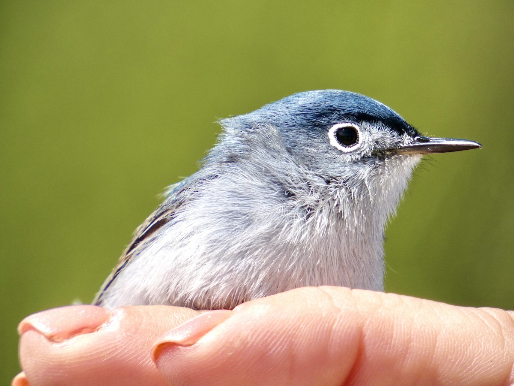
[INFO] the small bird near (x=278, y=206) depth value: 2.7 inches
